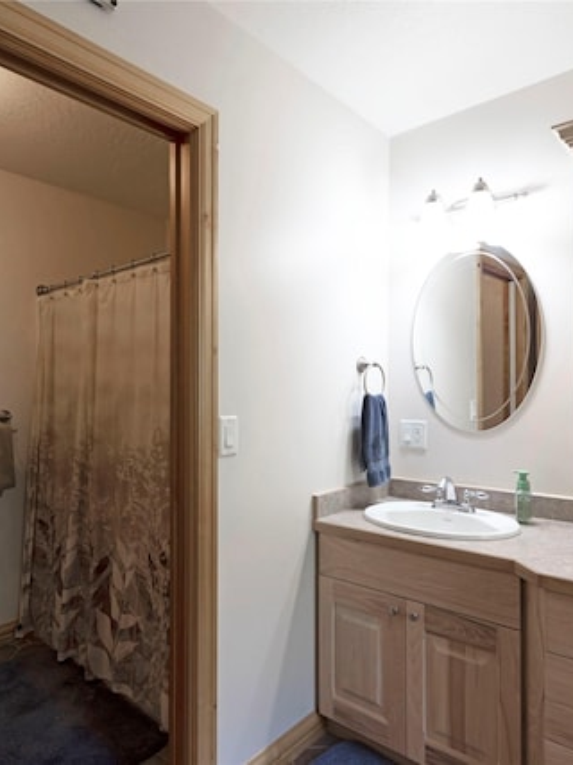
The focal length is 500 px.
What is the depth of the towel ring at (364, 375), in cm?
221.5
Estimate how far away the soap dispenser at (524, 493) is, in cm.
185.9
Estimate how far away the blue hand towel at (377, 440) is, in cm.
208.4
